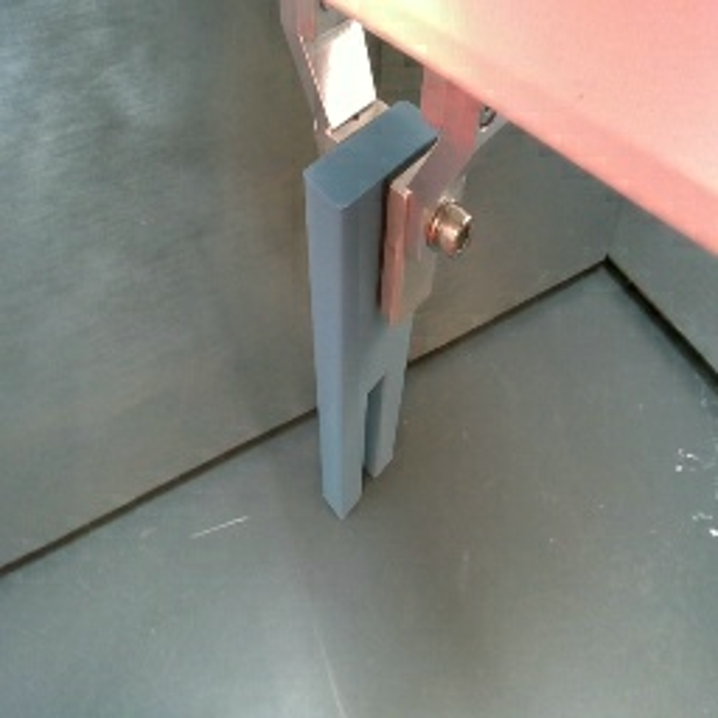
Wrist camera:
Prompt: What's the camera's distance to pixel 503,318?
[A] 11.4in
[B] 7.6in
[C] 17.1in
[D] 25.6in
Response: [A]

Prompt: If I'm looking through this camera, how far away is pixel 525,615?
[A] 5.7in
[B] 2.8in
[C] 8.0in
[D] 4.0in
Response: [C]

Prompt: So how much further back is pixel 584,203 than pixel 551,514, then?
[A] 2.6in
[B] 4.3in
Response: [A]

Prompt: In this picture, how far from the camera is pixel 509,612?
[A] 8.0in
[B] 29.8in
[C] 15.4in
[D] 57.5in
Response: [A]

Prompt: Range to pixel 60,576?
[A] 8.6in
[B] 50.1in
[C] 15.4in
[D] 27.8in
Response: [A]

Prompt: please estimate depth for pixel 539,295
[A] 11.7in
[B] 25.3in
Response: [A]

